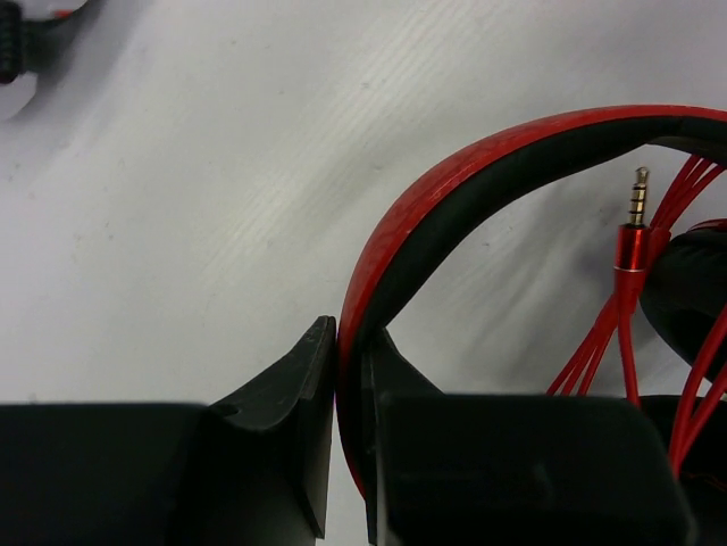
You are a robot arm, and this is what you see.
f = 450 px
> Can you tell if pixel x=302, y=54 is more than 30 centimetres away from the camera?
No.
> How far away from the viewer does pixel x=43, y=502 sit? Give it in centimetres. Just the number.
3.0
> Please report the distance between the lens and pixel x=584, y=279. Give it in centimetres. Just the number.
22.3
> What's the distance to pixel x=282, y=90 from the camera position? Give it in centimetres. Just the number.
20.9
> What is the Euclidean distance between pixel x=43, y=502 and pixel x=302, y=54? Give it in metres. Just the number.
0.211
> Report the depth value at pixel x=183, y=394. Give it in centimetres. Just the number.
25.8
